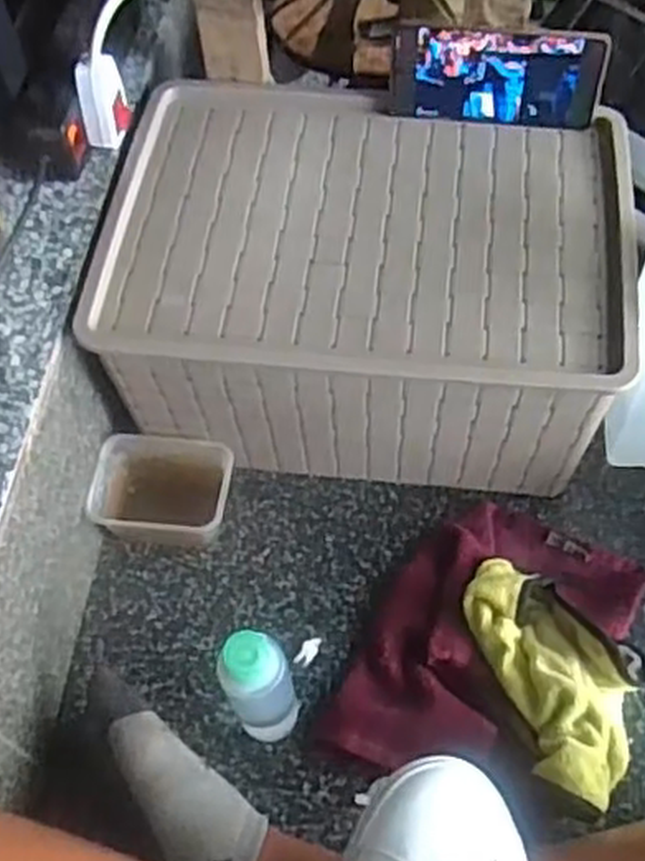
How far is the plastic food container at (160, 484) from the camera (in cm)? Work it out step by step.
Edge pixels: (88, 490), (229, 490)
Actual span across the view: about 11.3 cm
Apparent span = 229 - 88 = 141 px
Focal length: about 930 px
Depth = focal length * actual span / apparent span = 930 * 11.3 / 141 = 74.5 cm
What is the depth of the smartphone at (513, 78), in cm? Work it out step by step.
Edge pixels: (391, 71), (603, 85)
Actual span across the view: about 16.9 cm
Apparent span = sqrt((603 - 391)^2 + (85 - 71)^2) = 212 px
Depth = focal length * actual span / apparent span = 930 * 16.9 / 212 = 74.1 cm
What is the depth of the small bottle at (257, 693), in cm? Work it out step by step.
Edge pixels: (235, 631), (279, 740)
Actual span across the view: about 8.0 cm
Apparent span = sqrt((279 - 235)^2 + (740 - 631)^2) = 118 px
Depth = focal length * actual span / apparent span = 930 * 8.0 / 118 = 63.1 cm
